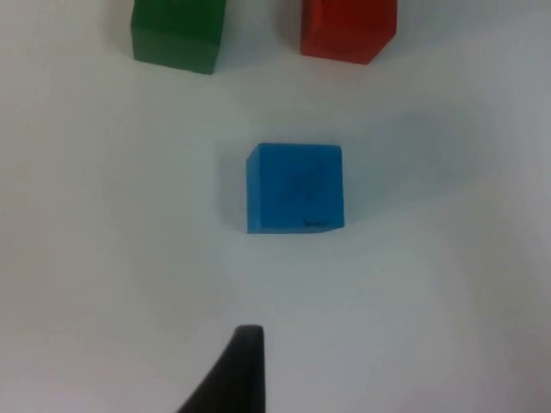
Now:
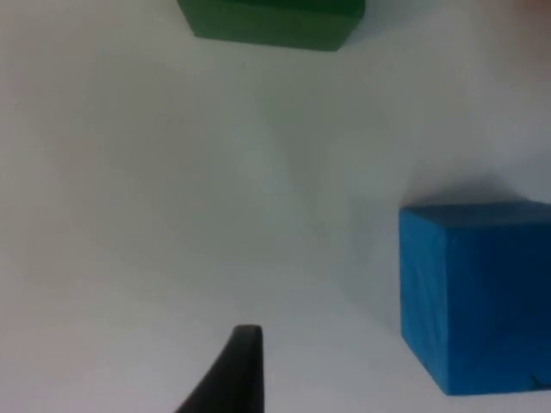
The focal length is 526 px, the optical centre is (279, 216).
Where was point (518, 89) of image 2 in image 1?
[306, 103]
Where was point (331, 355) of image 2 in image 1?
[205, 243]
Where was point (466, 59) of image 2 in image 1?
[279, 86]
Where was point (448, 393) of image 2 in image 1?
[261, 226]
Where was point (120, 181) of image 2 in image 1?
[82, 133]
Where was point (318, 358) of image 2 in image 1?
[197, 245]
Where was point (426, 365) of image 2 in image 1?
[254, 228]
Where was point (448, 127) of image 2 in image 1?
[271, 119]
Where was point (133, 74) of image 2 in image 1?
[95, 76]
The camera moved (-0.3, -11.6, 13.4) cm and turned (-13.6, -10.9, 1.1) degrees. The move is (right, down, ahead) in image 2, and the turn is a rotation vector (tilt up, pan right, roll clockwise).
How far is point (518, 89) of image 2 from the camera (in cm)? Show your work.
In image 1: (306, 103)
Lens distortion: small
With the camera's turn undone = (306, 103) rotated by (13.6, 10.9, -1.1) degrees = (412, -45)
Parallax in y = -45 - 89 = -134 px
Pixels from centre = -45 - 216 = -261 px
Depth = (focal length × move down - pixels from centre × move ahead) / parallax = (526 × (-11.6) - (-261) × 13.4) / (-134) = (-6101.6 - (-3497.4)) / (-134) = -2604.2 / (-134) = 19.4 cm
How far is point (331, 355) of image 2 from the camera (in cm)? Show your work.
In image 1: (205, 243)
Lens distortion: small
With the camera's turn undone = (205, 243) rotated by (13.6, 10.9, -1.1) degrees = (305, 117)
Parallax in y = 117 - 355 = -238 px
Pixels from centre = 117 - 216 = -99 px
Depth = (focal length × move down - pixels from centre × move ahead) / parallax = (526 × (-11.6) - (-99) × 13.4) / (-238) = (-6101.6 - (-1326.6)) / (-238) = -4775 / (-238) = 20.1 cm
